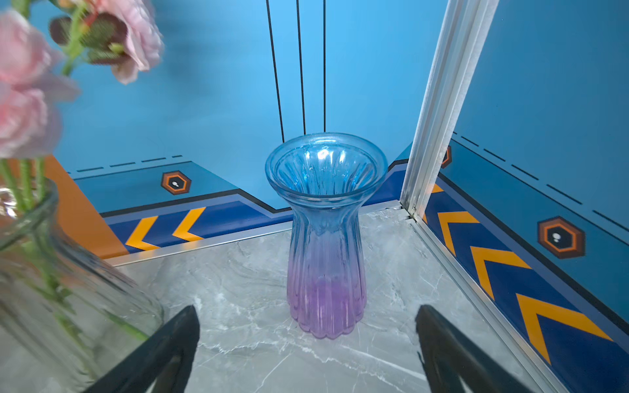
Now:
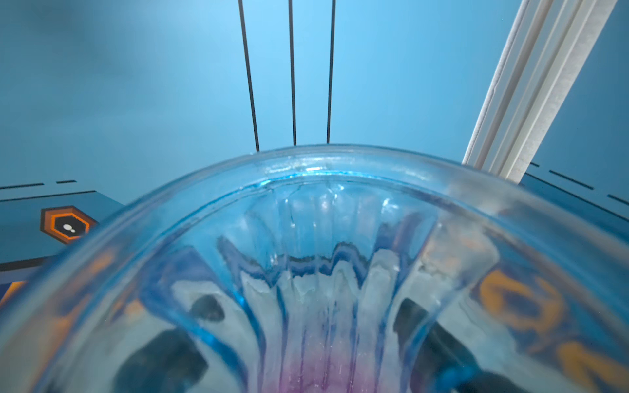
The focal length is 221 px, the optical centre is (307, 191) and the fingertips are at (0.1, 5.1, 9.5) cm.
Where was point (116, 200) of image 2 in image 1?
[202, 166]
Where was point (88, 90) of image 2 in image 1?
[191, 103]
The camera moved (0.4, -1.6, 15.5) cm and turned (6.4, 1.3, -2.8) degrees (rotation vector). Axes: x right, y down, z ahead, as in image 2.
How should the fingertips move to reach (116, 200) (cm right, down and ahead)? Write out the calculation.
Match in image 1: (202, 166)
Lens distortion: small
With the camera's turn undone = (202, 166) rotated by (-6.4, -1.3, 2.8) degrees = (197, 185)
Parallax in x = 197 - 116 = 81 px
Pixels from centre = 197 - 307 = -110 px
Depth = (focal length · move right - pixels from centre · move ahead) / parallax = (221 · 0.4 - (-110) · 15.5) / 81 = (88.4 - (-1705)) / 81 = 1793.4 / 81 = 22.1 cm
Right of the camera = (x - centre x) · depth / focal length = (116 - 307) · 22.1 / 221 = -19.1 cm
Down from the camera = (y - centre y) · depth / focal length = (200 - 191) · 22.1 / 221 = 0.9 cm
From the fingertips = (right, down, depth) - fingertips = (-19.1, 0.9, 22.1) - (0.1, 5.1, 9.5) = (-19.2, -4.2, 12.6) cm
Between the fingers? no
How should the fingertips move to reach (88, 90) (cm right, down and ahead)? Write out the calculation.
Match in image 1: (191, 103)
Lens distortion: small
With the camera's turn undone = (191, 103) rotated by (-6.4, -1.3, 2.8) degrees = (193, 124)
Parallax in x = 193 - 88 = 105 px
Pixels from centre = 193 - 307 = -114 px
Depth = (focal length · move right - pixels from centre · move ahead) / parallax = (221 · 0.4 - (-114) · 15.5) / 105 = (88.4 - (-1767)) / 105 = 1855.4 / 105 = 17.7 cm
Right of the camera ≈ -17.7 cm
Down from the camera ≈ -7.6 cm
From the fingertips = (right, down, depth) - fingertips = (-17.7, -7.6, 17.7) - (0.1, 5.1, 9.5) = (-17.8, -12.7, 8.2) cm
Between the fingers? no
